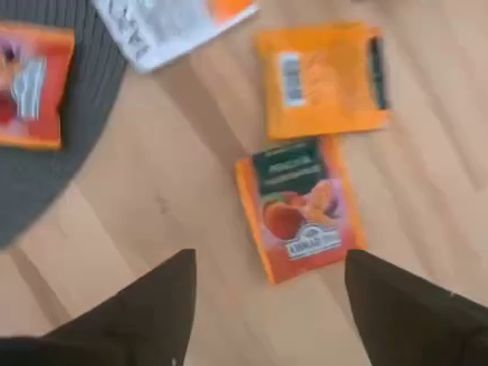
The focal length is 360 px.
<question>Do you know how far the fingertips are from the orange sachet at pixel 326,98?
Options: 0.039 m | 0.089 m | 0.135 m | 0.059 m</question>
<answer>0.135 m</answer>
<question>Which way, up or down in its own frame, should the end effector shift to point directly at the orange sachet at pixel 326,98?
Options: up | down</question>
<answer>up</answer>
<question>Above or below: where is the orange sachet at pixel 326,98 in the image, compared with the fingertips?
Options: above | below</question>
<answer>above</answer>
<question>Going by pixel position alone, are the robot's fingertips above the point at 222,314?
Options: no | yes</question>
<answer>yes</answer>
